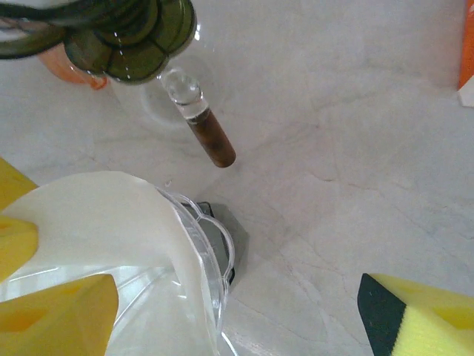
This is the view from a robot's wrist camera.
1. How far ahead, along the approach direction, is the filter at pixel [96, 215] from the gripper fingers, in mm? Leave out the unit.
43
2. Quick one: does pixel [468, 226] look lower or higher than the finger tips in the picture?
higher
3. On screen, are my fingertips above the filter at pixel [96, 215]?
no
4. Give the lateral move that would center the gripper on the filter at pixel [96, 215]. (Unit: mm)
64 left
